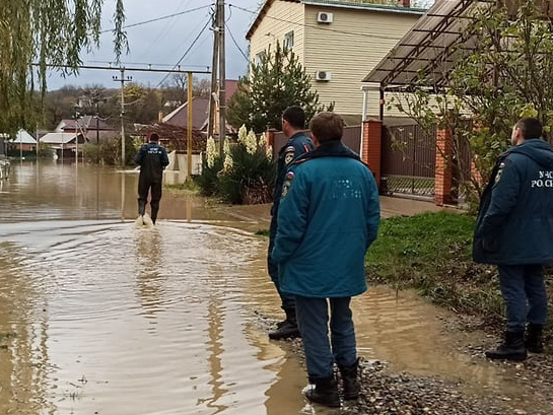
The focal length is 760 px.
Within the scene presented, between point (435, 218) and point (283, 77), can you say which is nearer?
point (435, 218)

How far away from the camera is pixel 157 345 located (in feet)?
19.5

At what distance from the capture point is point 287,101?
88.3ft

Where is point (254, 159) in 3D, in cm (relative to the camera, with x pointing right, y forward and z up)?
(-56, 1910, 119)

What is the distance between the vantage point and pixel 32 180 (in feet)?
109

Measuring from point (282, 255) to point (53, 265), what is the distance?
5821mm

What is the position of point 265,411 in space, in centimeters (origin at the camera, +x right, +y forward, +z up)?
(-7, 454, -121)

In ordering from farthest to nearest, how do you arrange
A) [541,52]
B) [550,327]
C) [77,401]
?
[541,52] → [550,327] → [77,401]

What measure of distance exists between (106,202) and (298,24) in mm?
14038

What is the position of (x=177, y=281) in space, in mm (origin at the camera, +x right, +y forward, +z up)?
(-1129, 8691, -841)

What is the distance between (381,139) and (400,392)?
13.8m

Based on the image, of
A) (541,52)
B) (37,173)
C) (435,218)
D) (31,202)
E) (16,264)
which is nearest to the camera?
(541,52)

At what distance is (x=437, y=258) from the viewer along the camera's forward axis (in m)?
9.06

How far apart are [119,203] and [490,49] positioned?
13713 millimetres

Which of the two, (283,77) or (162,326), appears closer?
(162,326)

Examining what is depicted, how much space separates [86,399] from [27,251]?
6.60 meters

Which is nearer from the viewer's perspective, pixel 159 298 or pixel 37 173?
pixel 159 298

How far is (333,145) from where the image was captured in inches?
185

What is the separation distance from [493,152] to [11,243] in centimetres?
744

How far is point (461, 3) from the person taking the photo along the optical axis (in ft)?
46.5

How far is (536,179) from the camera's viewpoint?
5409 mm

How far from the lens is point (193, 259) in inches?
409

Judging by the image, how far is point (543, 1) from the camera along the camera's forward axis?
8.31m
